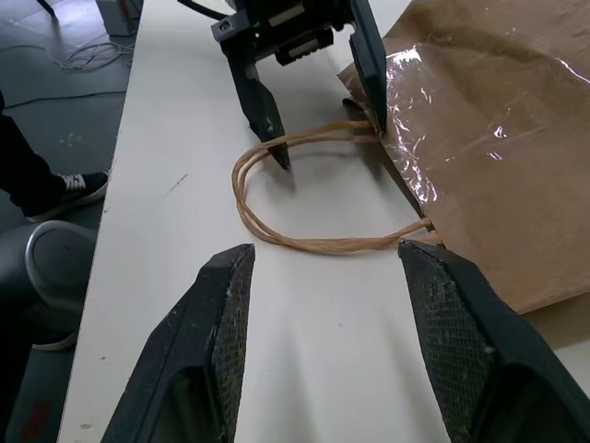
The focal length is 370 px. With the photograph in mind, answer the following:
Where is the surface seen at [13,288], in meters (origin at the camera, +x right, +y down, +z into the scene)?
(-0.234, 0.056, 0.303)

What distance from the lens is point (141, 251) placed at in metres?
0.186

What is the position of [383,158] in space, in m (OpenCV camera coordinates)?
(0.057, -0.039, 0.221)

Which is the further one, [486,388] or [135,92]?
[135,92]

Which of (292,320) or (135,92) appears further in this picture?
(135,92)

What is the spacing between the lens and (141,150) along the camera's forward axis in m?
0.232

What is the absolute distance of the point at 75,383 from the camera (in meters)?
0.148

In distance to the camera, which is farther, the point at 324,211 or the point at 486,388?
the point at 324,211

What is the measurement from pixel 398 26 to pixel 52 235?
1.126 ft

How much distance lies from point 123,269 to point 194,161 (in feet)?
0.260

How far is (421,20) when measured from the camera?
0.224 m

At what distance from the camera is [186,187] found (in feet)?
0.694

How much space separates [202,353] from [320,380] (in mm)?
98

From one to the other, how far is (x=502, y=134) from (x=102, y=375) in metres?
0.217

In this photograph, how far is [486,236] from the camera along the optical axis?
0.542 feet

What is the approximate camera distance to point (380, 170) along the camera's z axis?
21.6 cm

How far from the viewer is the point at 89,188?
4.047 ft

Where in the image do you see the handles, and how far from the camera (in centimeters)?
[304, 243], 18.4 centimeters
